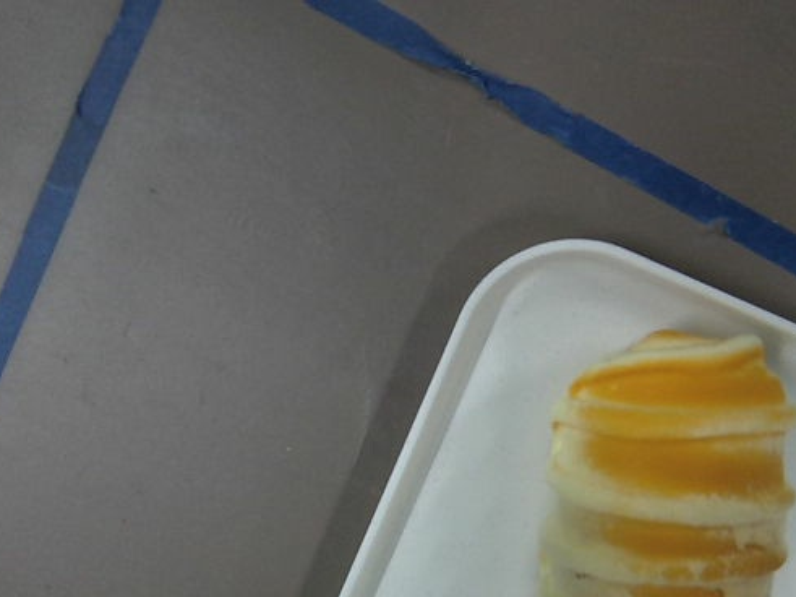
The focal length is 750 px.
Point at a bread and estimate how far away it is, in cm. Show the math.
Position in the image: (670, 534)
Edges: (538, 551), (783, 562)
Size in pixels = sqrt((783 - 538)**2 + (562 - 551)**2) = 245 px
Physical size ~ 6.4 cm
Depth = focal length * physical size / size in pixels = 750 * 6.4 / 245 = 19.6 cm
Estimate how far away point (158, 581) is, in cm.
24.4
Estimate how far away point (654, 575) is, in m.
0.190
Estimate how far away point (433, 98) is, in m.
0.214
